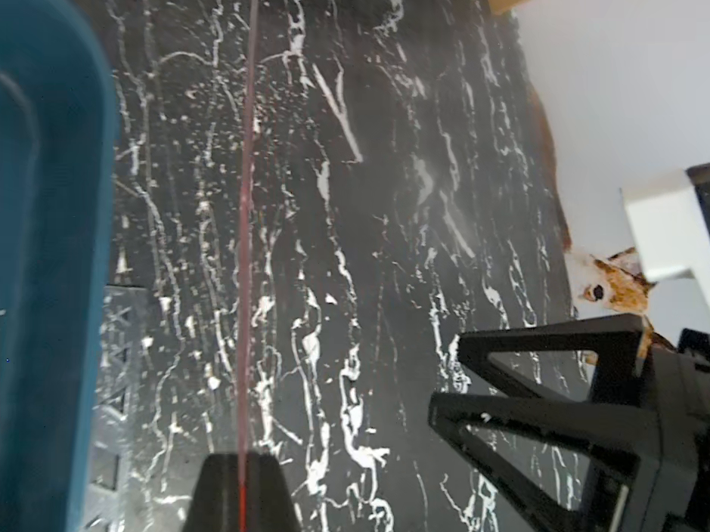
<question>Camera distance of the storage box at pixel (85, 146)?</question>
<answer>Around 19.0 cm.</answer>
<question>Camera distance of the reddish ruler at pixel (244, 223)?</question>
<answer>Around 30.6 cm.</answer>
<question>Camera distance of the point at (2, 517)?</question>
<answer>Around 19.5 cm.</answer>
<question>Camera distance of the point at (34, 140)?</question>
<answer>Around 21.0 cm.</answer>
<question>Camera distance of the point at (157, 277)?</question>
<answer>Around 26.7 cm.</answer>
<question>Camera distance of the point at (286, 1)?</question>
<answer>Around 35.1 cm.</answer>
